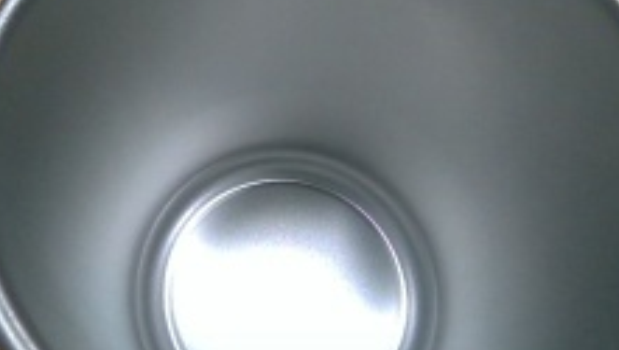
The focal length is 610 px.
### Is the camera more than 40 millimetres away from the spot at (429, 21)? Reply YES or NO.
YES

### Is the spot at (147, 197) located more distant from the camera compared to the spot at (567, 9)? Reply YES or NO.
YES

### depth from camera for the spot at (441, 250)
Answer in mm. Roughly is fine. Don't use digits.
one hundred seven millimetres

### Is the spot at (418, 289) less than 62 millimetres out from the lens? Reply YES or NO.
NO

